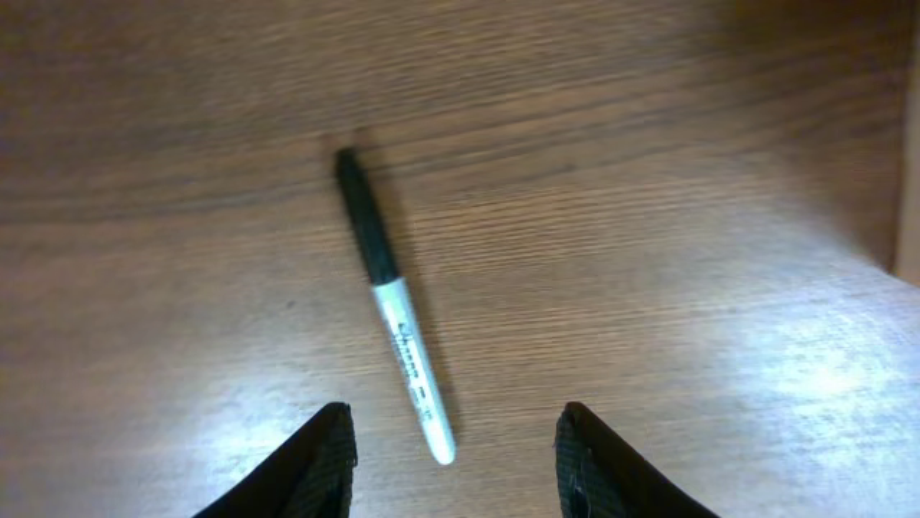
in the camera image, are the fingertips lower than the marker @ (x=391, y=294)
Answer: Yes.
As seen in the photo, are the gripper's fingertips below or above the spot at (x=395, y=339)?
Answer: In the photo, the gripper's fingertips are below the spot at (x=395, y=339).
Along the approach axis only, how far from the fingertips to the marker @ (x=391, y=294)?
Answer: That'd be 8.2 centimetres.
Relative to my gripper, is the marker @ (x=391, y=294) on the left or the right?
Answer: Left.
